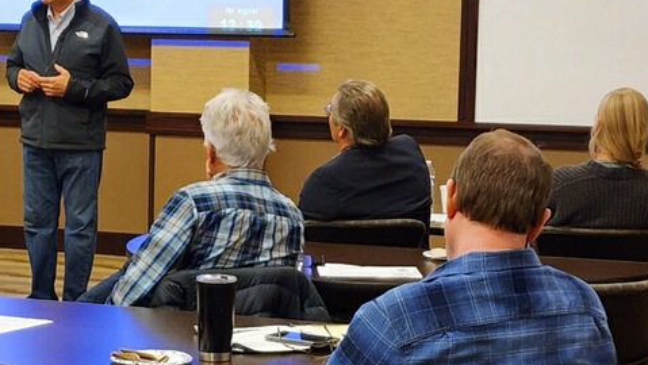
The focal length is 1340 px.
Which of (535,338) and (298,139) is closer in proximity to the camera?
(535,338)

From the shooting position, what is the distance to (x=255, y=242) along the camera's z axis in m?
3.29

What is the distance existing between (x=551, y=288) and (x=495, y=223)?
14 cm

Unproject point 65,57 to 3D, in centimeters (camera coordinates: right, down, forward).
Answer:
(-124, -60, 633)

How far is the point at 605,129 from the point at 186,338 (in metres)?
2.29

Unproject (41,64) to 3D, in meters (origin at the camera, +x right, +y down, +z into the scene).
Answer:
(-1.37, -0.57, 6.38)

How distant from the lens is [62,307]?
324cm

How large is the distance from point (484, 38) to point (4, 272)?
10.5ft

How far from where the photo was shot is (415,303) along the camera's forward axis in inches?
88.6

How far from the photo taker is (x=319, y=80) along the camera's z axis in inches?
330

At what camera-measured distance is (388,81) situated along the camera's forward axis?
828 cm

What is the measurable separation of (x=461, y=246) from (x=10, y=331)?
3.63ft

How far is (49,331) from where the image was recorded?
295 centimetres

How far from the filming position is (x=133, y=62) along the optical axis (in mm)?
8571

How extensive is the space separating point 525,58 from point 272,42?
1.56 m

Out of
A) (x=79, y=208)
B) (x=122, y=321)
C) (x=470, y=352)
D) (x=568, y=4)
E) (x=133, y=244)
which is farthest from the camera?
(x=568, y=4)

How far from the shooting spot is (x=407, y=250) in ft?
14.5

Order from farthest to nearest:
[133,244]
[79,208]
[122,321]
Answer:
[79,208], [133,244], [122,321]

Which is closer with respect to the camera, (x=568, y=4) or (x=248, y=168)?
(x=248, y=168)

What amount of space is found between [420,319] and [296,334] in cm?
72

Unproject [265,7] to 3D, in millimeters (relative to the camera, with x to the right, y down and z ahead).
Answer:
(-353, -1066, 8126)

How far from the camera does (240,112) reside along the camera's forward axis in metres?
3.44

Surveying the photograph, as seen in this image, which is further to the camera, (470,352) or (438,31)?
(438,31)
